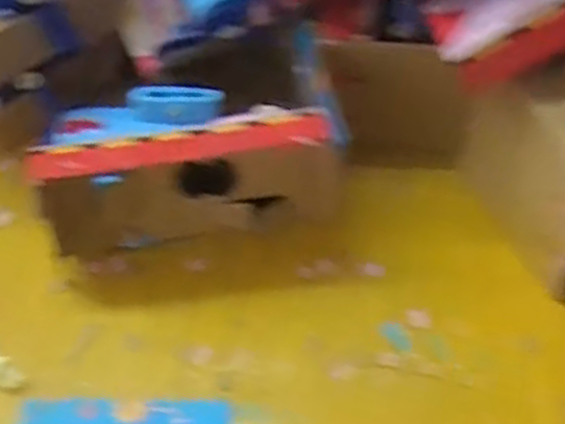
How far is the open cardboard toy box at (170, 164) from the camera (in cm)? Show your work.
Opposite edges: (30, 179), (339, 107)
Physical span ≈ 18.0 cm
Apparent span = √((339 - 30)² + (179 - 107)²) = 317 px
Focal length ≈ 820 px
Depth = focal length × physical span / apparent span = 820 × 18.0 / 317 = 46.6 cm
